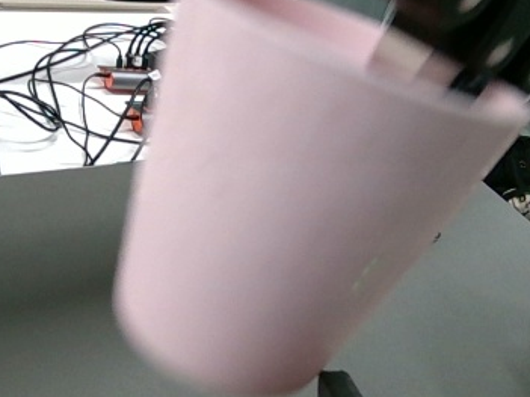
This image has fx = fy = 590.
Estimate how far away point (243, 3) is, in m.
0.175
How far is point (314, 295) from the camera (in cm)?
15.4
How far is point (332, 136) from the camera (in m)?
0.130
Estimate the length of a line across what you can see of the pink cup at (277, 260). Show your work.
Physical span ≈ 13.2 cm
Endpoints: (232, 393), (362, 18)
Span in pixels = √((362 − 232)² + (393 − 18)²) = 397 px
